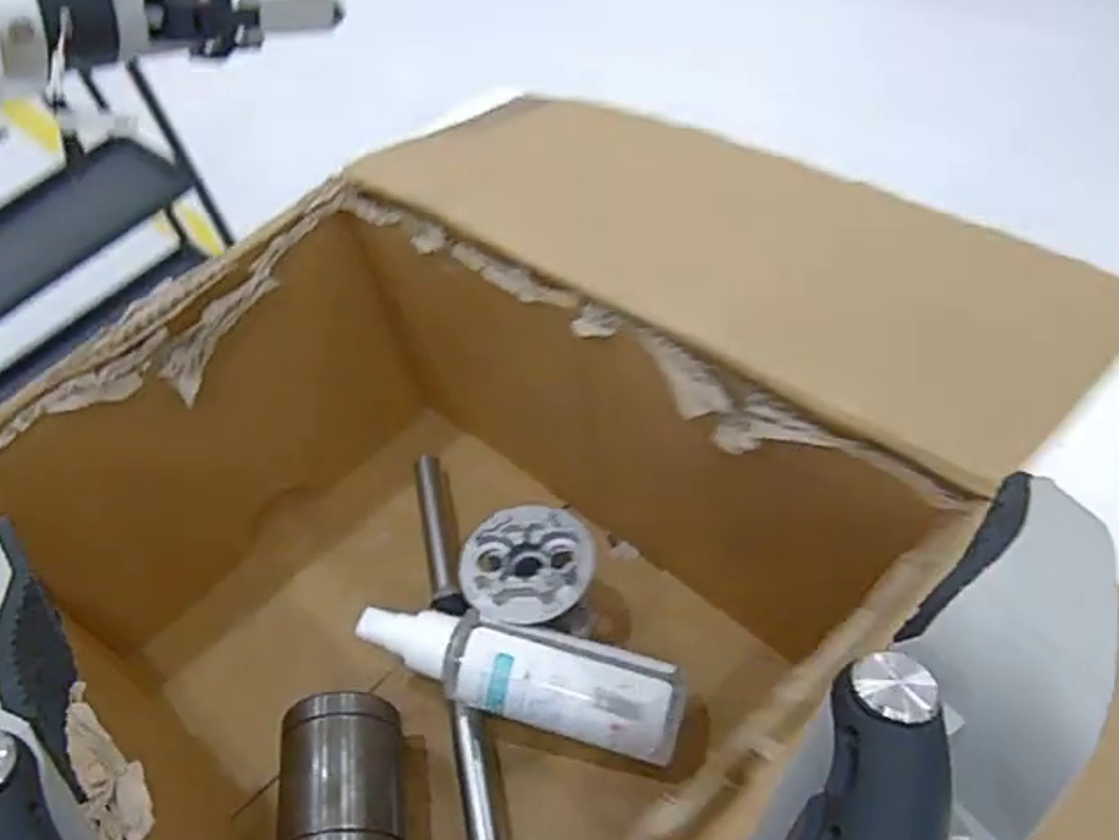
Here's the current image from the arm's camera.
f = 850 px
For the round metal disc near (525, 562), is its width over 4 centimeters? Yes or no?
yes
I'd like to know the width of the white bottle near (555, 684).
3.8 centimeters
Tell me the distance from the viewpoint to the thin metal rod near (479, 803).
33.8 centimeters
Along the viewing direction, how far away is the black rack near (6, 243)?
139.1 centimeters
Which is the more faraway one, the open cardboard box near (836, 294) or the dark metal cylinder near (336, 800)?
the dark metal cylinder
